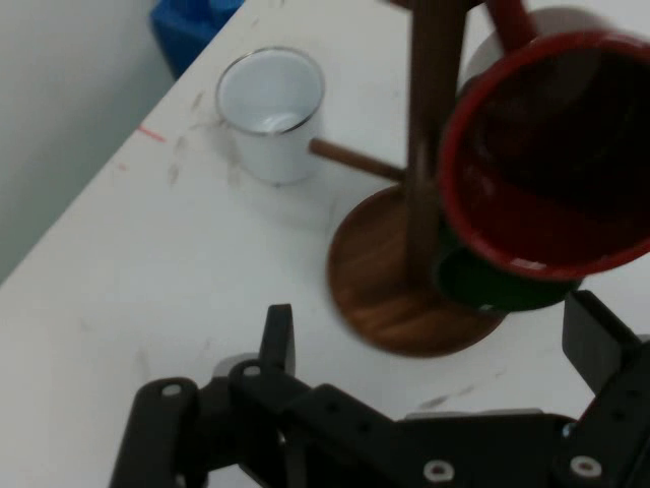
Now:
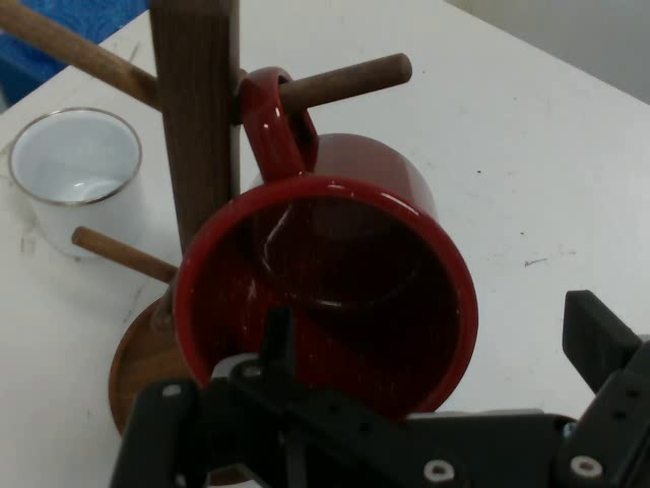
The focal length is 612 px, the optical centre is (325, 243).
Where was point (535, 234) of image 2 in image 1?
out of view
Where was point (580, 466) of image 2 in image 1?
on the gripper
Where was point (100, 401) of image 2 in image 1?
[318, 299]
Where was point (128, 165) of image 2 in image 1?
[309, 95]
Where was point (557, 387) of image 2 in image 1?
out of view
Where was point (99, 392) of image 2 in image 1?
[316, 292]
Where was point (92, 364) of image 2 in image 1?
[306, 270]
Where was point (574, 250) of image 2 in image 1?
out of view
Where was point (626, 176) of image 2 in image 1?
out of view
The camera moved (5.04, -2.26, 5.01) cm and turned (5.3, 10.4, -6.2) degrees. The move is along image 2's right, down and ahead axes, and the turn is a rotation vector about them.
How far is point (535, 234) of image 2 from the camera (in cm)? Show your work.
In image 1: out of view, so can't triangulate
Depth by eye ≈ 52.6 cm
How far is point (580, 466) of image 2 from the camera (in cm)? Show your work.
In image 1: it moves with the camera, so can't triangulate
Depth by eye ≈ 9.8 cm
